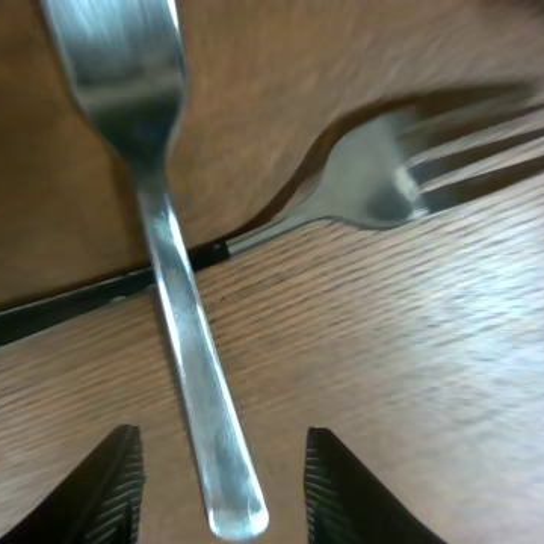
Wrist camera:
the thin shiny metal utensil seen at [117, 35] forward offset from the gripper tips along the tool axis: 4.2cm.
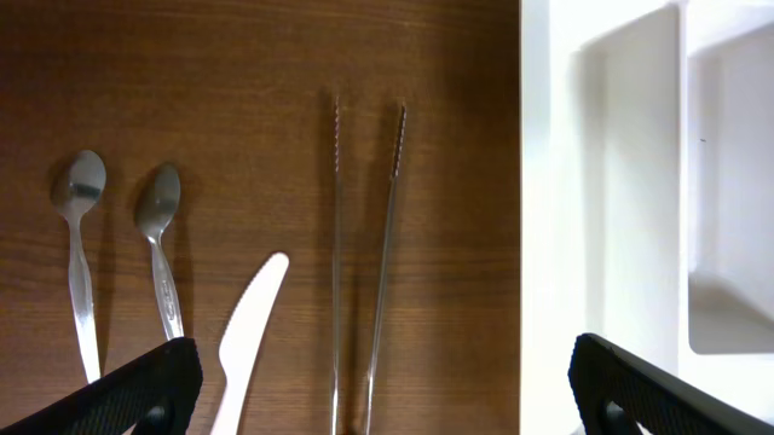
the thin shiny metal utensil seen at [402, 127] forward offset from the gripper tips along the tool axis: 17.7cm.
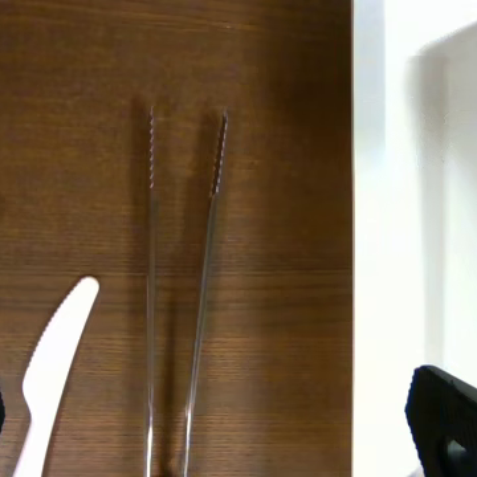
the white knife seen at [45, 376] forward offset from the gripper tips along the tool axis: 10.9cm.
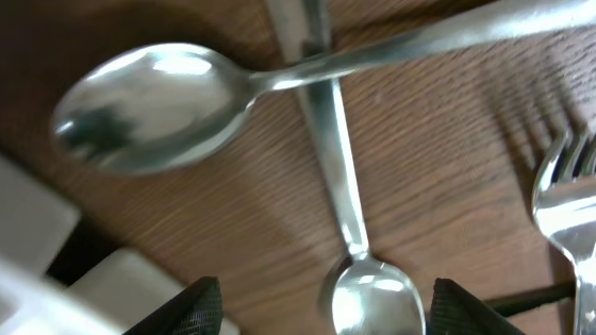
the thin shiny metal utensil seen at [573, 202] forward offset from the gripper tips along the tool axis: 3.6cm.
